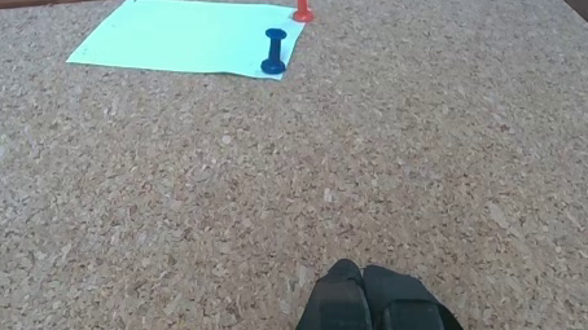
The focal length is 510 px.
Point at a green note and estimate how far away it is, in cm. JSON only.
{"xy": [183, 36], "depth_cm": 18.3}
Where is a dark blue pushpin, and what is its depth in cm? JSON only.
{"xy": [276, 49], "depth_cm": 16.4}
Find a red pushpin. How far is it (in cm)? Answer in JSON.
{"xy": [302, 1], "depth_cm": 18.8}
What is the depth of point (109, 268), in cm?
11.4
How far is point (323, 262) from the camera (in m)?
0.114
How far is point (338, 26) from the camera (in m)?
0.185
